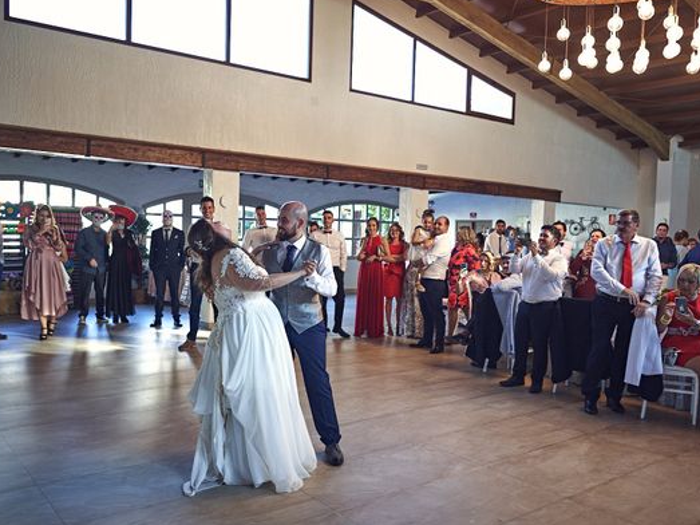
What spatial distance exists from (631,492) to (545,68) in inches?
191

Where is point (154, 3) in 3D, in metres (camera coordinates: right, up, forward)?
(-2.59, 3.44, 8.33)

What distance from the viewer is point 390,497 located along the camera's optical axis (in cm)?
320

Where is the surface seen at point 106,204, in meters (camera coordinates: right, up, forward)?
(-4.89, 1.17, 12.52)

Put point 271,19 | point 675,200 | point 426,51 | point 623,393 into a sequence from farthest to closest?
point 675,200, point 426,51, point 271,19, point 623,393

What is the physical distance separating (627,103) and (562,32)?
7.31m

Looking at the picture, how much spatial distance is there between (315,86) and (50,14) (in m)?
3.72

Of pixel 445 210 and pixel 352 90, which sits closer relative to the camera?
pixel 352 90

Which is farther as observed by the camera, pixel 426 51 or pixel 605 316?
pixel 426 51

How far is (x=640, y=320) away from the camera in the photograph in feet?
15.7

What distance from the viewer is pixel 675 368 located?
4773mm

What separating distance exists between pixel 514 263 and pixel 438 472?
279cm

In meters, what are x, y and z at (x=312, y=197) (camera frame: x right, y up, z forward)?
(-0.91, 1.58, 15.19)

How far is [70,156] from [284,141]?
9.81 feet

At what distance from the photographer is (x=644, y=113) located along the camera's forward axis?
13115mm

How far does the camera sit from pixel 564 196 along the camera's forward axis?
13.4 meters

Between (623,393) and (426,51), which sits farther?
(426,51)

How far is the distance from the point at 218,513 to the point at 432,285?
4.86 m

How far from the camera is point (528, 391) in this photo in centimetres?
561

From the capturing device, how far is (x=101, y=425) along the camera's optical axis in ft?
14.0

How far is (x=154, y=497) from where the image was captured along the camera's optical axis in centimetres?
313

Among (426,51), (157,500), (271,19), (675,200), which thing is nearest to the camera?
(157,500)

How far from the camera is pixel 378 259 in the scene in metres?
8.41
